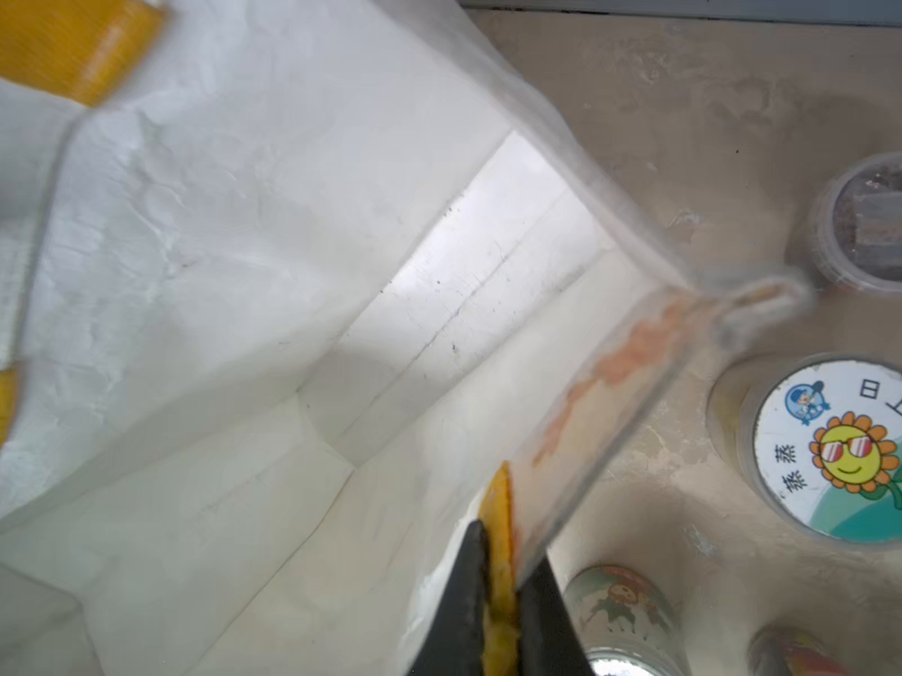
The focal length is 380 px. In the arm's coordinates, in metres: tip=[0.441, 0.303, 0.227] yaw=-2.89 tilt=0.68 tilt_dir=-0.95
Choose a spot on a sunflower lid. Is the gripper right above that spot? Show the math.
Sunflower lid: at (854, 452)
Where the gripper would land: (574, 451)
Error right in the picture: about 0.132 m
Error up in the picture: about 0.016 m
Picture right, in the arm's axes = (cos(yaw), sin(yaw)) = (cos(-2.89), sin(-2.89)) = (-0.969, -0.249)
Picture up, in the arm's axes = (-sin(yaw), cos(yaw)) = (0.249, -0.969)
Move = error right * picture right + error up * picture up = 0.132 * (-0.969, -0.249) + 0.016 * (0.249, -0.969) = (-0.124, -0.048) m
Target = tip + move = (0.441, 0.303) + (-0.124, -0.048) = (0.317, 0.255) m
Length of the move = sqrt((-0.124)^2 + (-0.048)^2) = 0.133 m
Lined up (within 0.02 m)? 0.133 >= 0.02, so no
